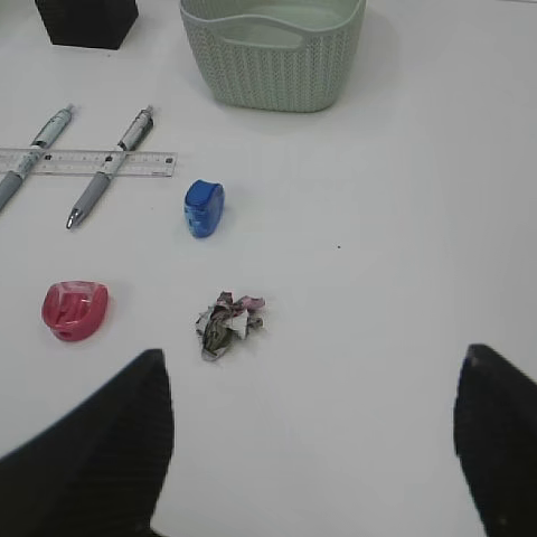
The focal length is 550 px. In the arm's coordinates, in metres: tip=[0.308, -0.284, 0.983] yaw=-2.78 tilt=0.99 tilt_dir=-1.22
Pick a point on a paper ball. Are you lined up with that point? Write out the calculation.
Paper ball: at (226, 322)
Going straight down, the gripper lands at: (296, 505)
Offset right in the picture ≈ -0.046 m
Offset up in the picture ≈ 0.106 m
Picture right, in the arm's axes = (cos(yaw), sin(yaw)) = (cos(-2.78), sin(-2.78)) = (-0.935, -0.354)
Picture up, in the arm's axes = (-sin(yaw), cos(yaw)) = (0.354, -0.935)
Move = offset right * picture right + offset up * picture up = -0.046 * (-0.935, -0.354) + 0.106 * (0.354, -0.935) = (0.081, -0.083) m
Goal = tip + move = (0.308, -0.284) + (0.081, -0.083) = (0.389, -0.367) m
Length of the move = sqrt(0.081^2 + (-0.083)^2) = 0.116 m
Lined up (within 0.02 m)? 0.116 >= 0.02, so no
